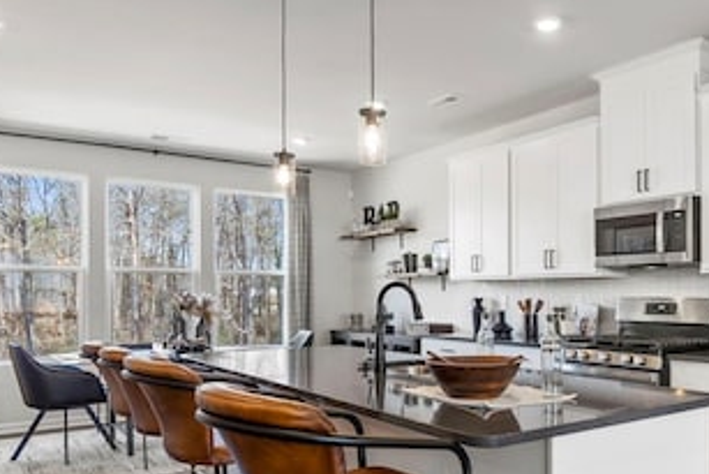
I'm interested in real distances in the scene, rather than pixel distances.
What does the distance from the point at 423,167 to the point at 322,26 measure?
329 cm

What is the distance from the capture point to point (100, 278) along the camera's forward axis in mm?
6846

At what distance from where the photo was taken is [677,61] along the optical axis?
388 cm

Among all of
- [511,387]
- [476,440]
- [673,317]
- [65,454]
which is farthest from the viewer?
[65,454]

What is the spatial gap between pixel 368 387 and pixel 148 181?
5.38m

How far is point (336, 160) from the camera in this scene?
756 cm

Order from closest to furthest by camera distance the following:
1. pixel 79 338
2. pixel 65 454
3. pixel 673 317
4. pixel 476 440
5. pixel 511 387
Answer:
pixel 476 440 → pixel 511 387 → pixel 673 317 → pixel 65 454 → pixel 79 338

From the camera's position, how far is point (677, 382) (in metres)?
3.44

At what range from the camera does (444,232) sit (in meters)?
6.63

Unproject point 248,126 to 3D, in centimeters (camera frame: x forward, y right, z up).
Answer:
(615, -86, 93)

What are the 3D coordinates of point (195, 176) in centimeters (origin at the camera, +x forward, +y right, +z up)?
(731, -154, 58)

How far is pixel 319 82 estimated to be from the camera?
192 inches

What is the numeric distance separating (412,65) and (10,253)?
4196mm

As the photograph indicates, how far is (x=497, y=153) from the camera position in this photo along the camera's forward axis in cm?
550

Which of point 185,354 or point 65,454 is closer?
point 185,354

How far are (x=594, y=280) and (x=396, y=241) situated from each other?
9.31 ft

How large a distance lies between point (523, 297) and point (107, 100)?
3.56 meters

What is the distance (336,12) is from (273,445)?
8.69 ft

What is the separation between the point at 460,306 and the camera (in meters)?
6.42

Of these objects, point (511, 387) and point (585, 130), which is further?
point (585, 130)

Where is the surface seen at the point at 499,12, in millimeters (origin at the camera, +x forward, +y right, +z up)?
(3578, 776, 1162)

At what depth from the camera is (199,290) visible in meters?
7.24

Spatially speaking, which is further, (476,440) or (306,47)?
(306,47)
